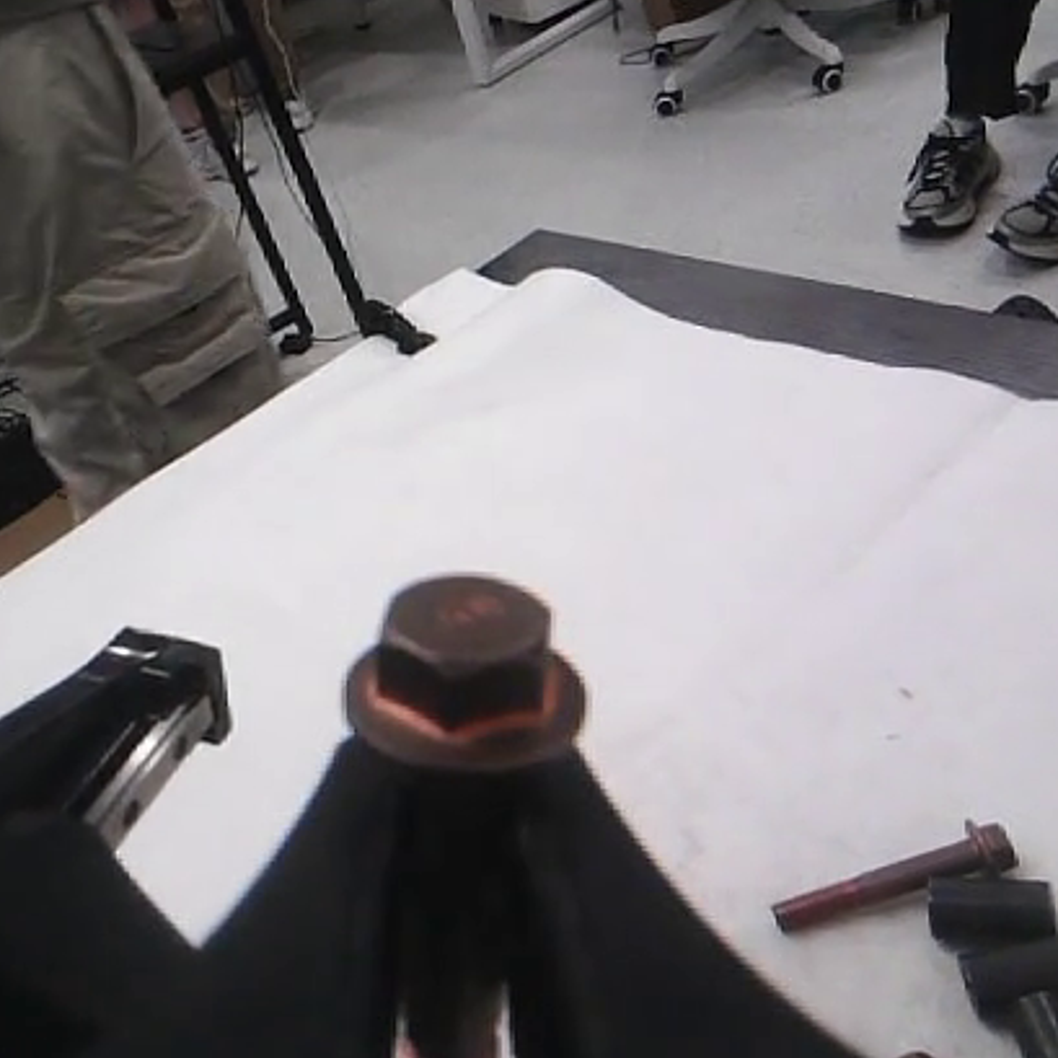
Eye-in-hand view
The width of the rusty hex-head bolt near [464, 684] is 0.02 metres.
